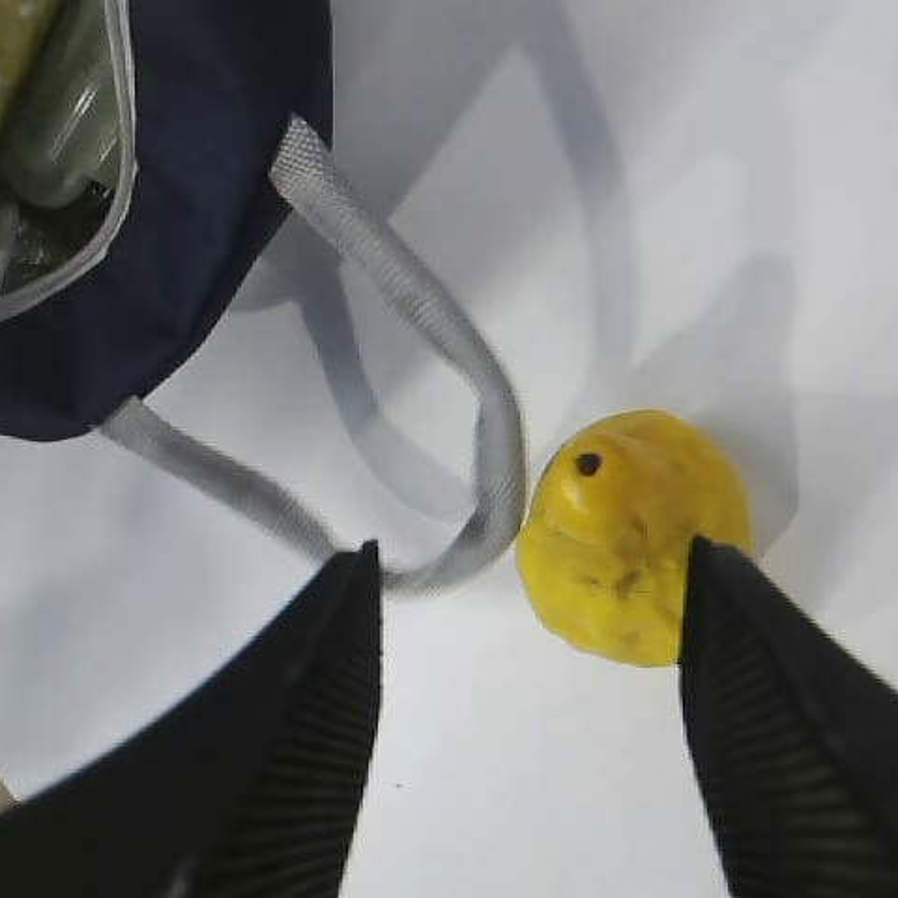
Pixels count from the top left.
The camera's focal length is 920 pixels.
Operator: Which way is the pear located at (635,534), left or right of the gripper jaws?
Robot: right
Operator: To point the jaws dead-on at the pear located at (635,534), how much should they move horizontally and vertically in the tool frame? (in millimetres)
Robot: 31 millimetres to the right, then 56 millimetres down
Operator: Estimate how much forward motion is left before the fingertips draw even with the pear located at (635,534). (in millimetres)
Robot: about 107 millimetres
